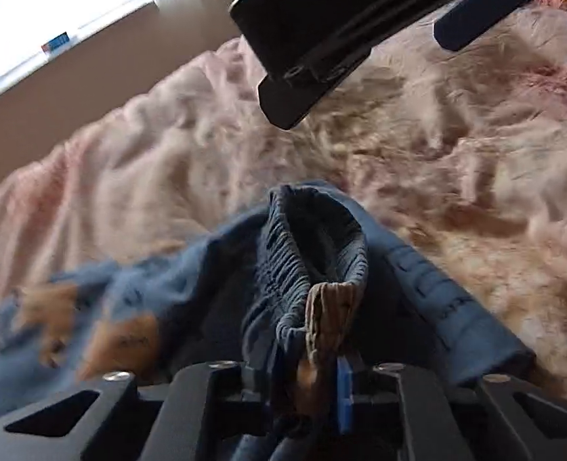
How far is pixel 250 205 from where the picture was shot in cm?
29.9

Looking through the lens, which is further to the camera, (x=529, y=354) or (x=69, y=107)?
(x=69, y=107)

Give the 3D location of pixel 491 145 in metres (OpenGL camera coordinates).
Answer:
(0.119, 0.049, -0.260)

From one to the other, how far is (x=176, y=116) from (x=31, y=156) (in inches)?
51.49

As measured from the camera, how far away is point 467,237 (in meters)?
0.224

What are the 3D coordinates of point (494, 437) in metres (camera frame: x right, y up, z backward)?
(0.037, -0.037, -0.075)

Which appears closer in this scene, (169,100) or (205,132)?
(205,132)

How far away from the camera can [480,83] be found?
1.007 feet

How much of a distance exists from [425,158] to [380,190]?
0.042 meters

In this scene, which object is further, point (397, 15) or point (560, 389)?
point (560, 389)

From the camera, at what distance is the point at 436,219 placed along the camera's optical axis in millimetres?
242

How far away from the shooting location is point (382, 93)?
0.343 m

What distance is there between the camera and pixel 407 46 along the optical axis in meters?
0.359

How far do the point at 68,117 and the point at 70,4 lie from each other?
89.7 cm

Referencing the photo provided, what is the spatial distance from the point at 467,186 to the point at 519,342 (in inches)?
4.58

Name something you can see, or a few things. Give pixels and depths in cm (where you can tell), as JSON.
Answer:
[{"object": "pants", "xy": [301, 291]}, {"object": "floral bedspread", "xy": [531, 192], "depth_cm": 21.6}]

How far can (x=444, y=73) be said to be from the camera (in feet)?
1.046

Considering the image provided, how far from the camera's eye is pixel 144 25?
60.85 inches
